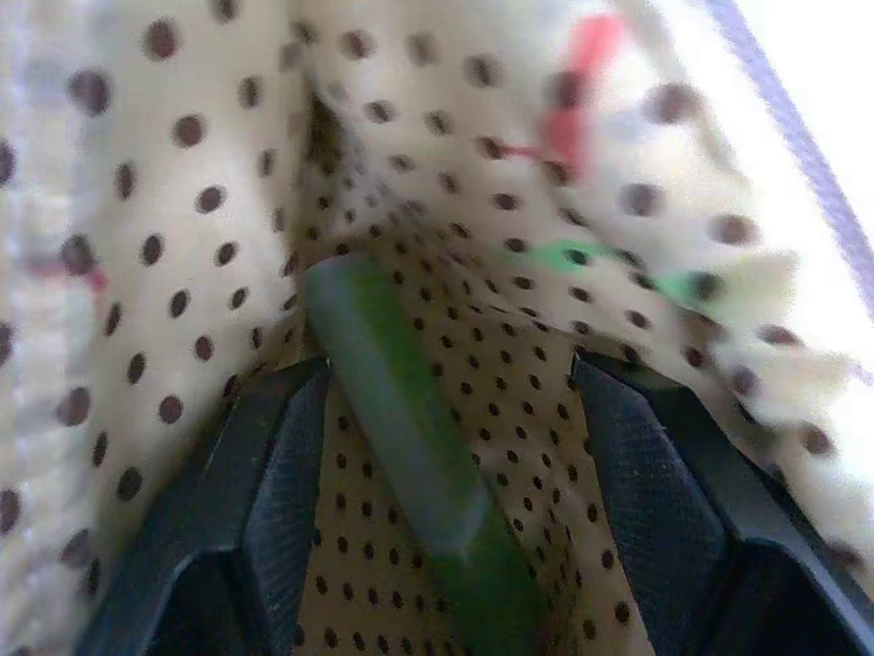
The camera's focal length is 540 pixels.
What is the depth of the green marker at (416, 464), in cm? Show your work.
Real size ~ 1.9 cm
Edge pixels: (386, 479), (465, 441)
Apparent size = sqrt((465 - 386)**2 + (479 - 441)**2) = 88 px
Distance = focal length * real size / apparent size = 540 * 1.9 / 88 = 11.7 cm
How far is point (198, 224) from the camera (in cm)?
6.8
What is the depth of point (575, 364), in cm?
10.2
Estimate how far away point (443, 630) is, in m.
0.123
